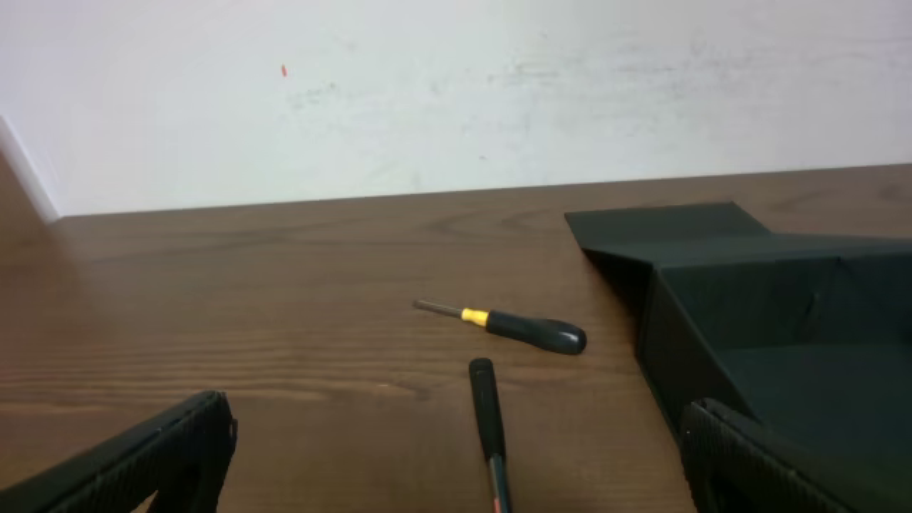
- Is the hammer handle at pixel (488, 415) on the left or right of the gripper as seen in the photo?
- right
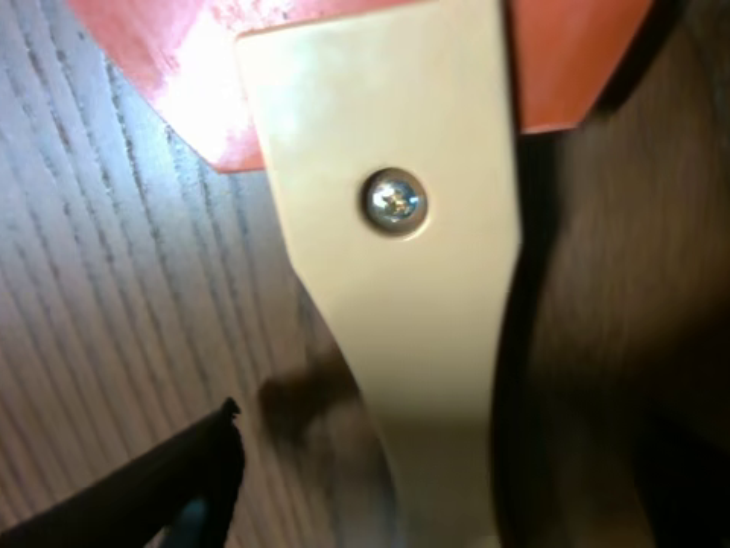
- Is the orange blade at pixel (181, 69) on the left or right of the gripper as seen in the photo?
- left
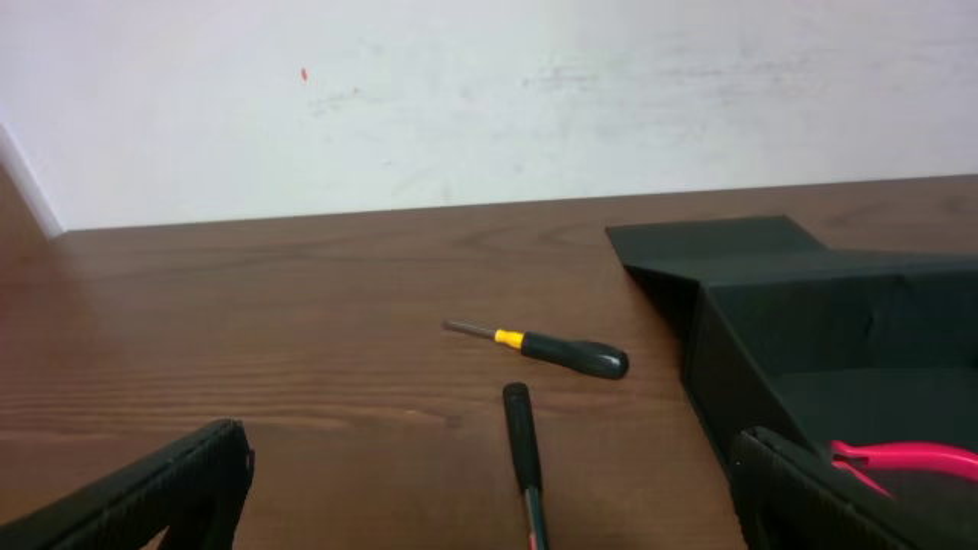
- Is the container at pixel (825, 327) on the left or right of the gripper as seen in the photo?
- right
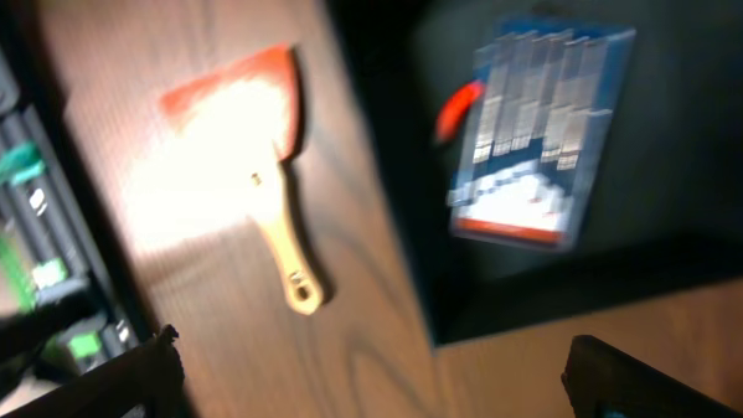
- Is the blue pack at pixel (536, 137) on the left or right of the gripper as seen in the photo?
- right
